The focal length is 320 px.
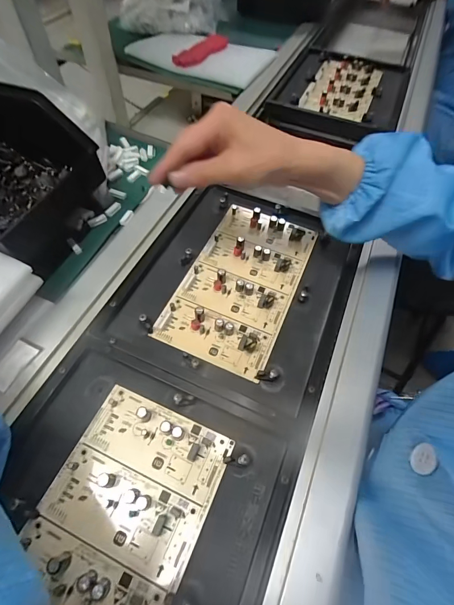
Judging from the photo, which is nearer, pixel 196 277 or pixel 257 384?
pixel 257 384

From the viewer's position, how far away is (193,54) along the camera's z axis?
670mm

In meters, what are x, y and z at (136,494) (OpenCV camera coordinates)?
(-0.074, 0.157, 0.261)

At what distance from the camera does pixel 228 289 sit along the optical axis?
1.240 ft

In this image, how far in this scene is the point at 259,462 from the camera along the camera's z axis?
280 millimetres

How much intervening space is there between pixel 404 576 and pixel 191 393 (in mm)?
193

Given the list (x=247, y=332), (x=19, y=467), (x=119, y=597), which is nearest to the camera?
(x=119, y=597)

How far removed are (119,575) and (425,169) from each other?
0.424m

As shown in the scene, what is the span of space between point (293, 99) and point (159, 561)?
69.9cm

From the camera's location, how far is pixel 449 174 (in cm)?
30.3

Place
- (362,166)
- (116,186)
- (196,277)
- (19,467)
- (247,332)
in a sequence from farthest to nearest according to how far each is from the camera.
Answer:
(116,186) > (196,277) > (247,332) > (362,166) > (19,467)

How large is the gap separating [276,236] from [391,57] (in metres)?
1.198

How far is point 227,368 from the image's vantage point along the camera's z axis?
0.325 metres

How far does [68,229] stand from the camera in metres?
0.392

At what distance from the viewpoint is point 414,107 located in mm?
1093

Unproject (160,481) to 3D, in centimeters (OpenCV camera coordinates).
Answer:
(-5.6, 15.2, 27.0)

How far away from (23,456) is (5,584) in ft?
0.439

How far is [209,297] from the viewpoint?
369mm

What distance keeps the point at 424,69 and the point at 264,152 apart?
47.30 inches

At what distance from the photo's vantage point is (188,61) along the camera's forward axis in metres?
0.657

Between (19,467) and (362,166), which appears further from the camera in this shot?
(362,166)

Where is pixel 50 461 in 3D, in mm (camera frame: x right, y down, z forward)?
(-150, 135, 271)

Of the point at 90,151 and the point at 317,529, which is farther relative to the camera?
the point at 90,151
